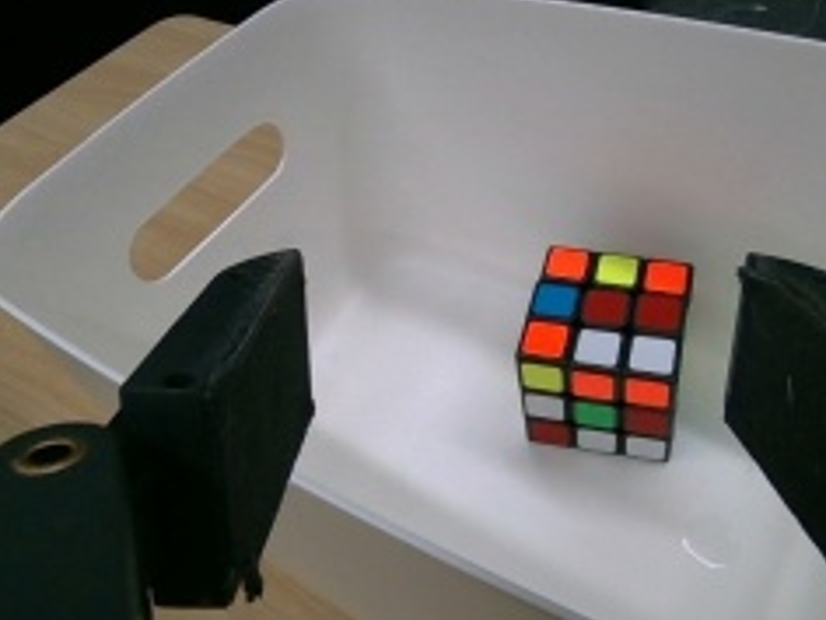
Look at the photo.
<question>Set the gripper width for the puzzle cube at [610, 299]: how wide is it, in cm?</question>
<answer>5.5 cm</answer>
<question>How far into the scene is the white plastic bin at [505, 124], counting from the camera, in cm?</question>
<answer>30.4 cm</answer>
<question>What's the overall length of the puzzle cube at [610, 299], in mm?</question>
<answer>78 mm</answer>
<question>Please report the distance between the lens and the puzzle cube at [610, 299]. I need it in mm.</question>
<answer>278 mm</answer>
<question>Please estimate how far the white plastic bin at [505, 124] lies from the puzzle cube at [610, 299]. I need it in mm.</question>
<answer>82 mm</answer>
